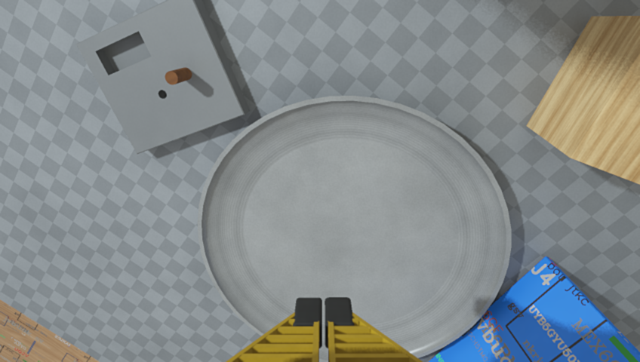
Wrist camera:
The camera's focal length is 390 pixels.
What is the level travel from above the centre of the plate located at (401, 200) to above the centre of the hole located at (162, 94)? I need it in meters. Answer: About 0.133 metres.
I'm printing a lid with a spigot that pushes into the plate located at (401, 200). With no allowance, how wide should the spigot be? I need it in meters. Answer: About 0.174 metres.
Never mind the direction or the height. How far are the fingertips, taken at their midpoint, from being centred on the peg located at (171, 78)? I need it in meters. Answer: About 0.105 metres.
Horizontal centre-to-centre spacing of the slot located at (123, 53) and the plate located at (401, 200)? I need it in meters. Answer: About 0.160 metres.
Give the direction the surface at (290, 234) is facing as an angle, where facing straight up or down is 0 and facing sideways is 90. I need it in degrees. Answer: About 0 deg.
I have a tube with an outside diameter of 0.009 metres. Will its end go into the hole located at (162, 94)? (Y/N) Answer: N.
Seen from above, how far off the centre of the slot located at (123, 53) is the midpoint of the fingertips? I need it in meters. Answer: About 0.138 metres.
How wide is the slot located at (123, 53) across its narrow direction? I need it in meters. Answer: About 0.013 metres.
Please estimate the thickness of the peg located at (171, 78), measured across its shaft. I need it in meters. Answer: About 0.007 metres.
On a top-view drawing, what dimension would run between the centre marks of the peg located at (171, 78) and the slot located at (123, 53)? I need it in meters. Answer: About 0.035 metres.
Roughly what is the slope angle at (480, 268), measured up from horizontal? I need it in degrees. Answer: About 21 deg.
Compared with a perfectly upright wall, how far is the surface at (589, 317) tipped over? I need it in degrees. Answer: About 25 deg.
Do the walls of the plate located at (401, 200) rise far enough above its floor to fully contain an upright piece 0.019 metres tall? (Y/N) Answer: N.
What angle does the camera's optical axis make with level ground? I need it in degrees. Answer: About 66 deg.
